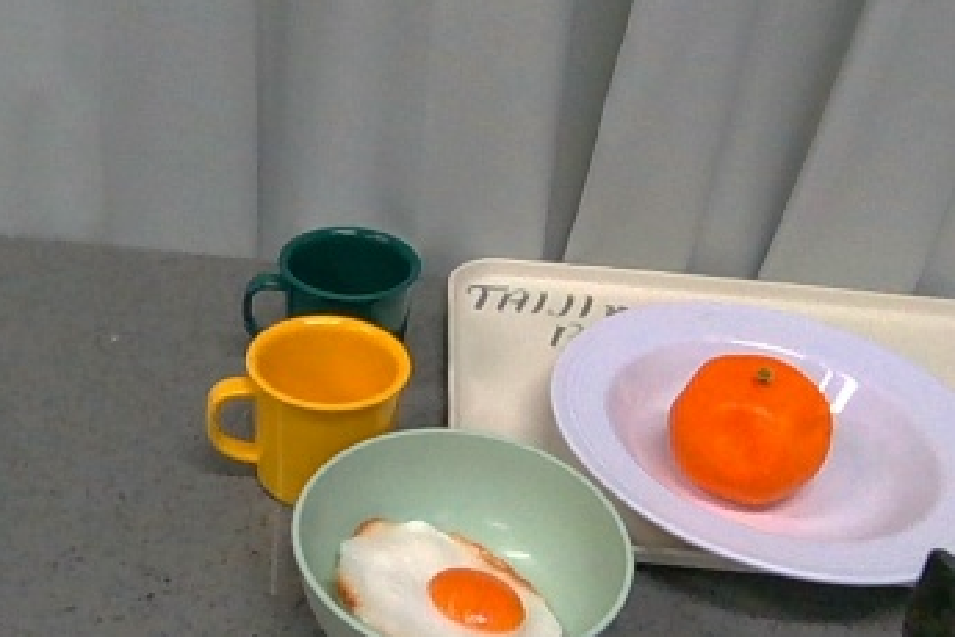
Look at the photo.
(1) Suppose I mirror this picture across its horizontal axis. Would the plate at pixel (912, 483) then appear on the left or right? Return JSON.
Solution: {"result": "right"}
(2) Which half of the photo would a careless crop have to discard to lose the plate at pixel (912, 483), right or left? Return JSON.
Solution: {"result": "right"}
